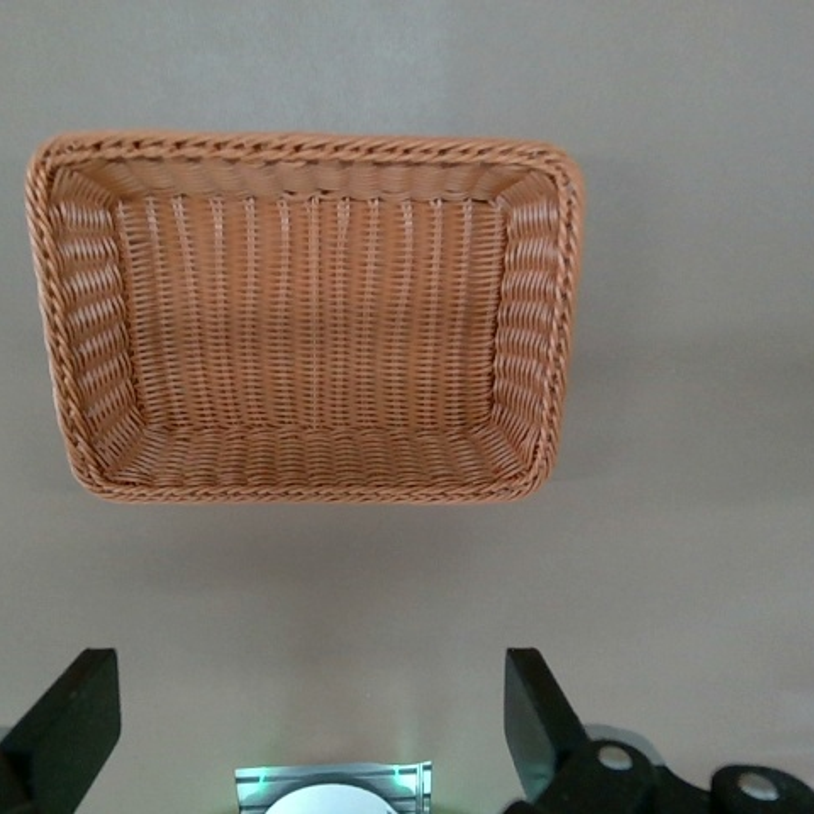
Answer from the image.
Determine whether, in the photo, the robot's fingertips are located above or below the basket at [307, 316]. below
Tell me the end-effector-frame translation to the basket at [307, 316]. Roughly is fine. 0.02 meters left, 0.11 meters up and 0.33 meters forward
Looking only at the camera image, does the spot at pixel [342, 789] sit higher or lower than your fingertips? lower
